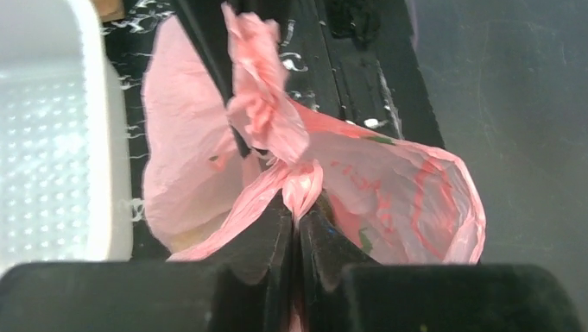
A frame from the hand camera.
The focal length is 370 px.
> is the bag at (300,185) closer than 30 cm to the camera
Yes
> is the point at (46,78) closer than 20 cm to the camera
No
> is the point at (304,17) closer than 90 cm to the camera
Yes
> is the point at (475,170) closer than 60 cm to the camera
Yes
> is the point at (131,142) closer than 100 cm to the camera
Yes
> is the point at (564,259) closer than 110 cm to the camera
Yes
